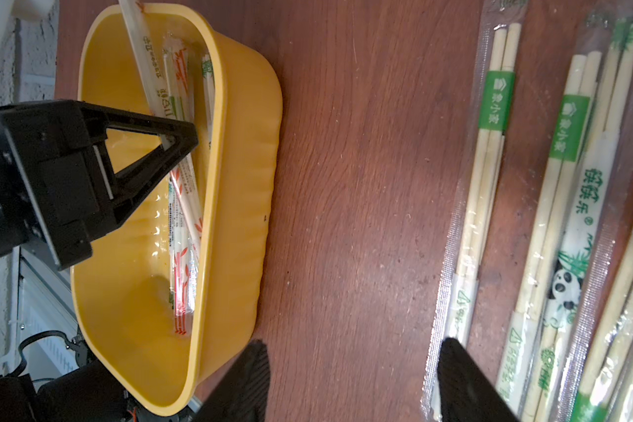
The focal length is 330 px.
Check the distance from my fingertips to the yellow tray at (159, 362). (Unit: millimetres) No need to be exact. Spell it out. Two hundred thirty-seven millimetres.
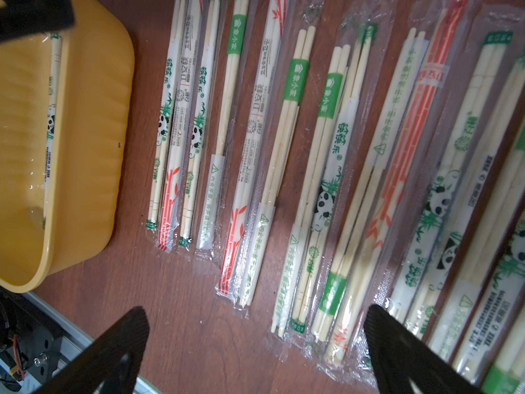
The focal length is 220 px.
Check the distance from my fingertips to the yellow tray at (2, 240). (Unit: millimetres) No need to be exact. Spell it out. Two hundred ninety-four millimetres.
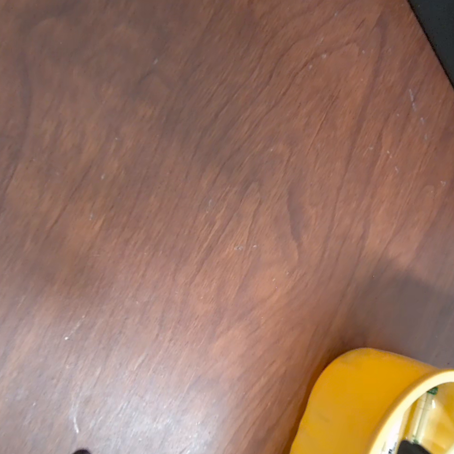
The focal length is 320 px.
Check the distance from my fingertips to the shallow yellow plastic storage box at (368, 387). (Unit: millimetres) No need to be exact. Spell it out. Ninety-eight millimetres.
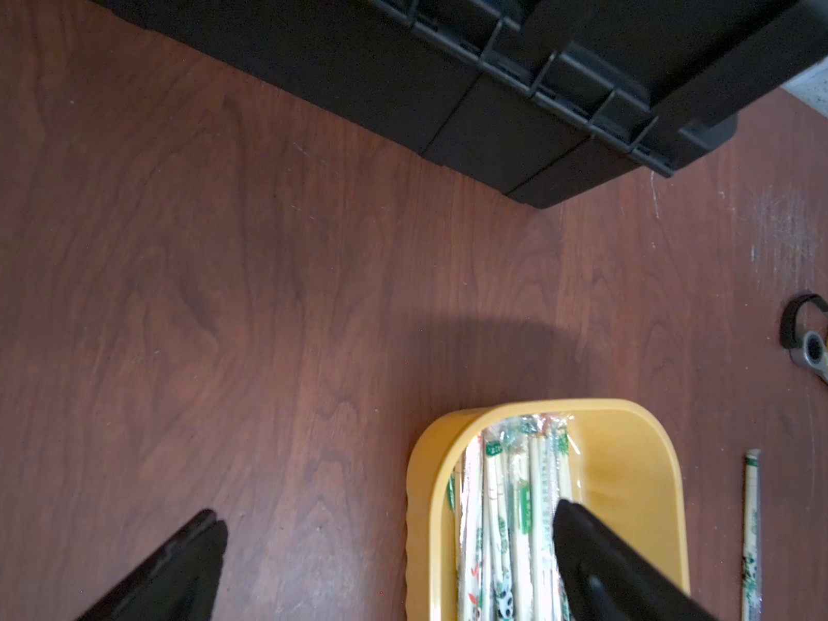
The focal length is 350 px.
Check the distance from my fingertips to the black toolbox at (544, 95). (Unit: millimetres) No need to be exact. Spell it out. One hundred sixty-two millimetres.
